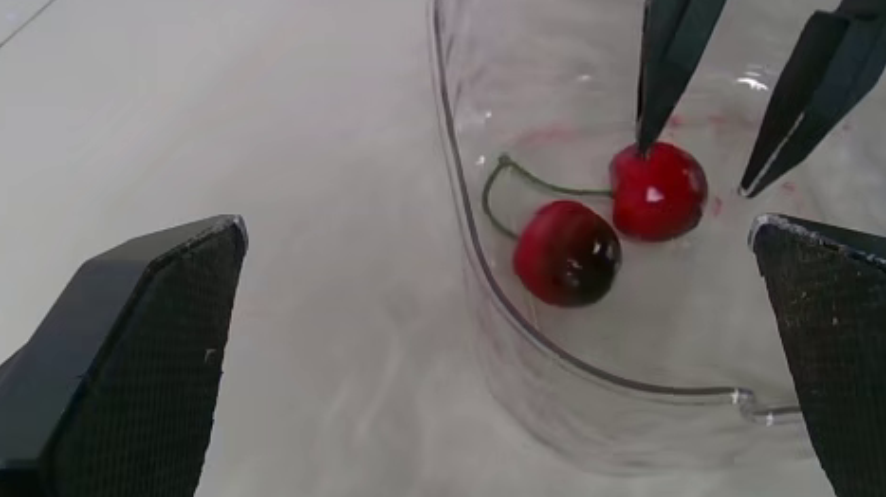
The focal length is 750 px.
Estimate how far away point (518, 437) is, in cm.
20.3
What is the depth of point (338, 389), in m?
0.21
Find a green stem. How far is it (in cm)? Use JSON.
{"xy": [503, 164], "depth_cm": 25.4}
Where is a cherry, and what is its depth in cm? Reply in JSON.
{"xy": [661, 188], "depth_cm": 21.9}
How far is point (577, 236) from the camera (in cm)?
21.1
